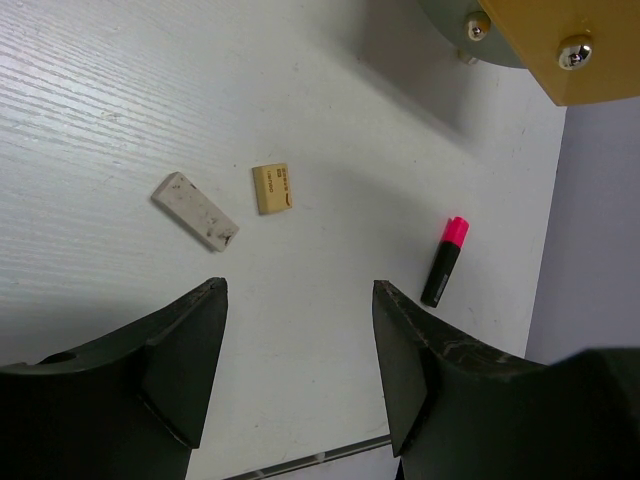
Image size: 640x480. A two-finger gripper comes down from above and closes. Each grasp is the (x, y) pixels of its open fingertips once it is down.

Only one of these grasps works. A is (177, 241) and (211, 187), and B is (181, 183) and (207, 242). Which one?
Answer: A

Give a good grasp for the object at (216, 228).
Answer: [[173, 241], [215, 188]]

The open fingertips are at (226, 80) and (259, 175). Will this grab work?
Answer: No

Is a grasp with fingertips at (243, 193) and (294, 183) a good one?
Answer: Yes

